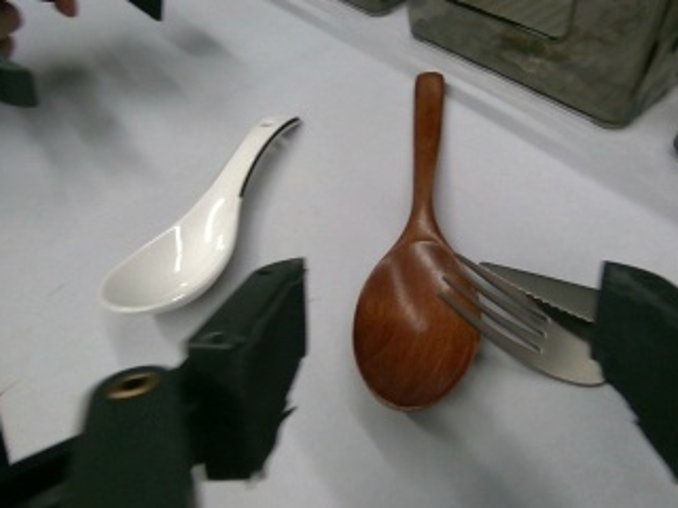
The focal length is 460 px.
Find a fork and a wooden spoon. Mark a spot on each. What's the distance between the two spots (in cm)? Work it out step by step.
Fork: at (515, 324), depth ≈ 15.4 cm
Wooden spoon: at (416, 341), depth ≈ 14.4 cm
Gap in the image plane ≈ 3.4 cm
Depth gap = 15.4 - 14.4 = 1.0 cm
Distance = sqrt(gap in the image plane^2 + depth gap^2) = sqrt(3.4^2 + 1.0^2) = 3.5 cm
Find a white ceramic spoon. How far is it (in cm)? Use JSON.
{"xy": [168, 271], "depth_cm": 18.0}
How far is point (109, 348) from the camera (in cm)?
17.5
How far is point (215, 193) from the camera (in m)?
0.201
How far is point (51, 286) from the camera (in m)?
0.198
